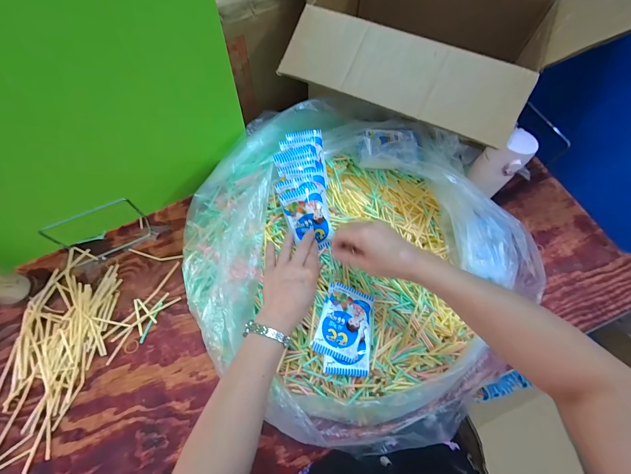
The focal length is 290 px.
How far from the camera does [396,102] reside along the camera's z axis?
0.448 m

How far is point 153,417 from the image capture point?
1.460 feet

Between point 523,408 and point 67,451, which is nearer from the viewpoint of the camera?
point 67,451

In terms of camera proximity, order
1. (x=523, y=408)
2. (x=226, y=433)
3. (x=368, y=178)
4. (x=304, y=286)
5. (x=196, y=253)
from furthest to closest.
(x=523, y=408)
(x=368, y=178)
(x=196, y=253)
(x=304, y=286)
(x=226, y=433)

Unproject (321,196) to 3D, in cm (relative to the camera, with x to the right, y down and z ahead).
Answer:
(1.0, -6.8, 47.7)

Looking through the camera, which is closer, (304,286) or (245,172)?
(304,286)

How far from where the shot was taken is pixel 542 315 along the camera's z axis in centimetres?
29.2

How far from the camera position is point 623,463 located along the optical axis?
22.5cm

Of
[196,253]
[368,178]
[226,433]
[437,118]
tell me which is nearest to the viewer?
[226,433]

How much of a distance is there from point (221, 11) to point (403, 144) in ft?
1.276

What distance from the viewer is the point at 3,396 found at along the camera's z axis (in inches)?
17.46

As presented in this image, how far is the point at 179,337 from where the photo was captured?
1.623 ft

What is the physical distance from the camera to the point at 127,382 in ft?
1.515

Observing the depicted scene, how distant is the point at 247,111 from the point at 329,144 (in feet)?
0.773

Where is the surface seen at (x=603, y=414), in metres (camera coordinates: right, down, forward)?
(0.246, 0.152, 0.245)

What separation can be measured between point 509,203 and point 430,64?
36.7 centimetres

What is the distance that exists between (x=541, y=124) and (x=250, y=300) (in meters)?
0.768

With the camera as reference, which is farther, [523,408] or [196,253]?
[523,408]

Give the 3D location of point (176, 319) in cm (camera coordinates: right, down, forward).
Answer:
(-24.6, 14.5, 50.5)

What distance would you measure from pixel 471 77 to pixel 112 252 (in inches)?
27.44

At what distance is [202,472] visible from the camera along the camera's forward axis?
278mm

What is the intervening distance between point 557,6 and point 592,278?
20.11 inches

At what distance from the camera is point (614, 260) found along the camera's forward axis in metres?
0.584
